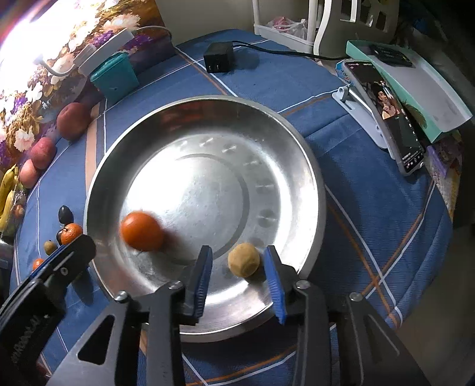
The image puts the black charger at a depth of 21.8 centimetres.
The estimated depth of the stand from the camera is 18.5 centimetres.
The physical width of the small brown fruit comes out to 2.7 centimetres.
The blurred orange appears at a camera distance of 13.9 centimetres.
